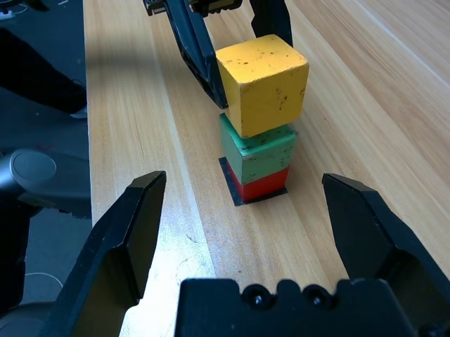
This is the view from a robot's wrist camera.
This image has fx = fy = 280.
Q: How wide does the hand have to open to take the yellow block at pixel 263,70 (cm)?
A: roughly 4.9 cm
Q: Which is the far one, the red block at pixel 272,182 or the green block at pixel 255,157?
A: the red block
